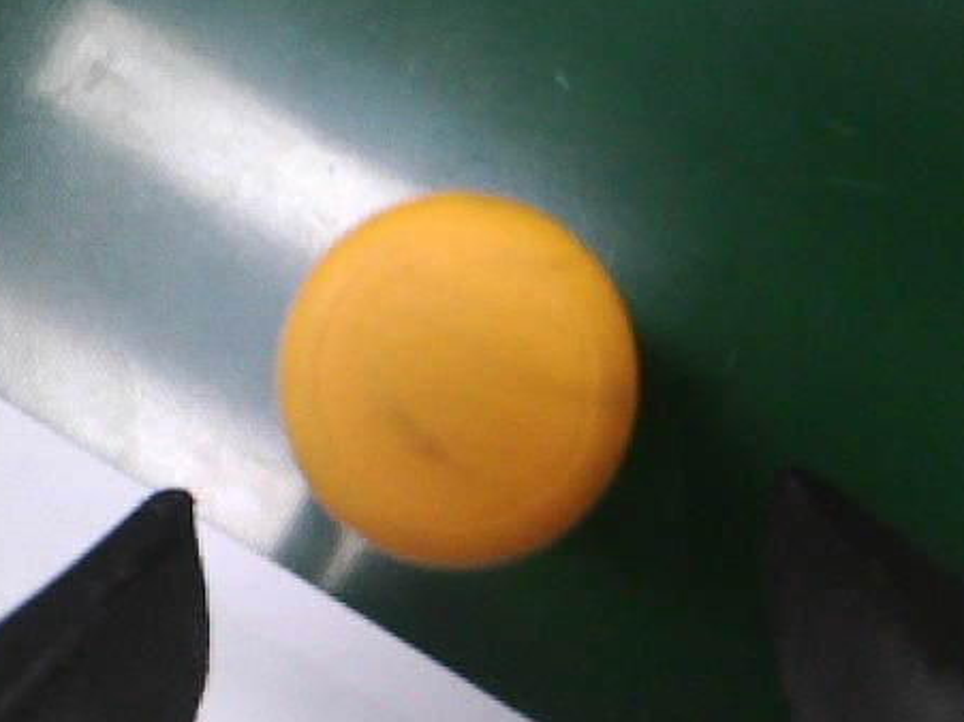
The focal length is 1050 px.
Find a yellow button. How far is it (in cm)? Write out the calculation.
Position in the image: (462, 372)
Endpoints: (459, 195), (459, 567)
Size in pixels = 567 - 195 = 372 px
Physical size: about 4.0 cm
Depth = focal length * physical size / size in pixels = 1050 * 4.0 / 372 = 11.3 cm
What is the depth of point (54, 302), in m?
0.19
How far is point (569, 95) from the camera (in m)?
0.18
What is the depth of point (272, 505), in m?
0.18
